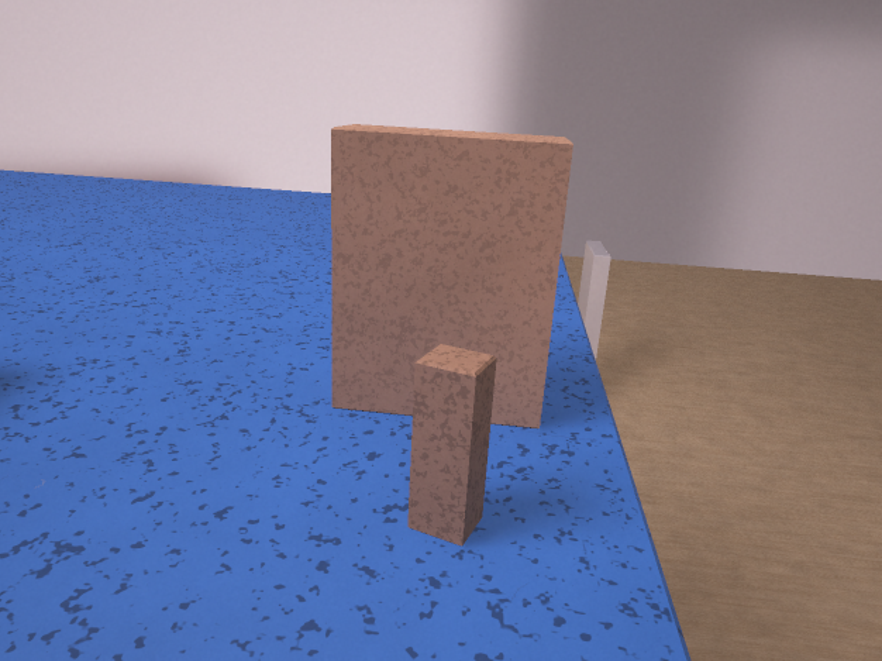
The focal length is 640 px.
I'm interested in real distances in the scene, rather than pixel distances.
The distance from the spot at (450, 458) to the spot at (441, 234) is 92 mm.
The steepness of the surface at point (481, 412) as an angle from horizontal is 90 deg.
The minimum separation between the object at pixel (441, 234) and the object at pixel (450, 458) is 58 mm.
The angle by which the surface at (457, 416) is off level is 90 deg.
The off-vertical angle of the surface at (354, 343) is 0 deg.
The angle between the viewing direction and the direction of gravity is 70 deg.
